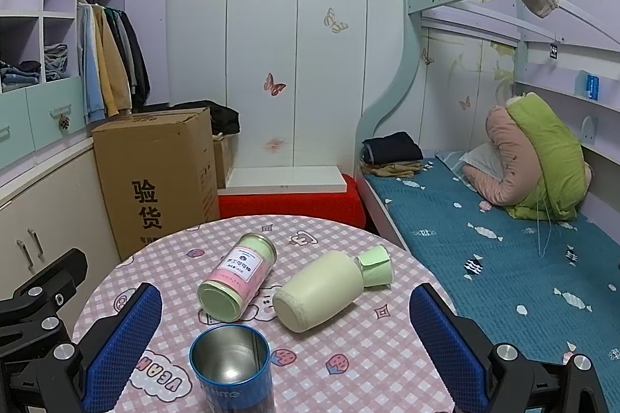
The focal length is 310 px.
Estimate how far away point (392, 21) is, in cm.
158.9
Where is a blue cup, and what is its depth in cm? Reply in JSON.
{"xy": [233, 379], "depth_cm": 23.1}
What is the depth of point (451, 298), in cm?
81.4
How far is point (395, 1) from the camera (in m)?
1.531
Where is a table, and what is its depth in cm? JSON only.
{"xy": [386, 405], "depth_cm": 28.2}
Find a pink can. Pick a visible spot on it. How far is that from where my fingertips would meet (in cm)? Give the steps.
Where the fingertips would meet: pixel (287, 285), depth ≈ 12.9 cm
Pink can: pixel (236, 279), depth ≈ 40.5 cm
Forward = object depth − fingertip depth = 40.5 − 12.9 = 27.6 cm
Right of the fingertips ≈ -6.6 cm
Down from the fingertips ≈ 7.1 cm
Distance = √(forward² + right² + down²) = √(27.6² + (-6.6)² + 7.1²) = 29.3 cm
